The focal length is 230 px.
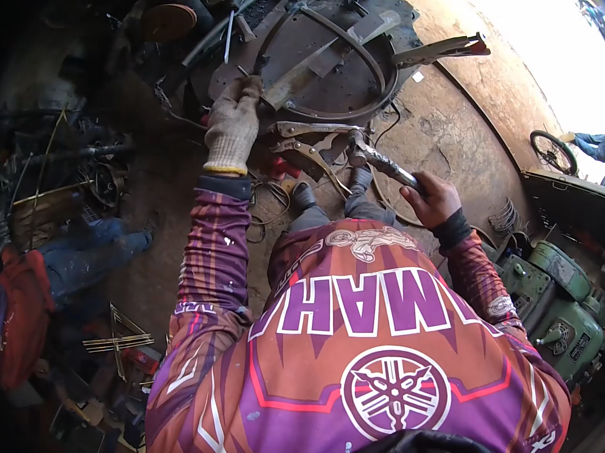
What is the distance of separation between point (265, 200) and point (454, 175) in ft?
3.771

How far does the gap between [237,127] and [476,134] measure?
151.3cm

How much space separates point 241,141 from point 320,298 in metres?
0.213

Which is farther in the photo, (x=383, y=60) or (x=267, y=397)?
(x=383, y=60)

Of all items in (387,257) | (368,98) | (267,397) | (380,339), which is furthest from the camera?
(368,98)

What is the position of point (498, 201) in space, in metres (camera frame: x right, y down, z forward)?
(1.384, -0.193, 1.214)

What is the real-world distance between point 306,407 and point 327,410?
1.5 centimetres

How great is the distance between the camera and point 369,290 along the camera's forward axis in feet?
0.772

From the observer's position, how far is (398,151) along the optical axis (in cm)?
115.1

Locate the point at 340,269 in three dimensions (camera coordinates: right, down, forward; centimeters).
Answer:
(4.3, 4.9, 26.1)

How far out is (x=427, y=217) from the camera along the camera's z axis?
1.098 ft

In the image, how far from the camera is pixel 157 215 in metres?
1.217

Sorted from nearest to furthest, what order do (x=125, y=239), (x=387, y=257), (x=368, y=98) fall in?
(x=387, y=257), (x=368, y=98), (x=125, y=239)

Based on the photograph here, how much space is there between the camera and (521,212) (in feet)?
4.095

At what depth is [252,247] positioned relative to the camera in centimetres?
134.1

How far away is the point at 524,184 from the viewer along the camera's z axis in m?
1.157

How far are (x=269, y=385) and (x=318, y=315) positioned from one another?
0.294 ft

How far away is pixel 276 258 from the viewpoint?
0.483 m

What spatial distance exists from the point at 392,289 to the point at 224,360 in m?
0.186

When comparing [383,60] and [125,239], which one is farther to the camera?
[125,239]

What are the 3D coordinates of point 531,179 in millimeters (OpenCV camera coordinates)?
(1764, -391, 1114)

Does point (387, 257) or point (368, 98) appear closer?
point (387, 257)

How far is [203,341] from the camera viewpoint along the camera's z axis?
8.53 inches
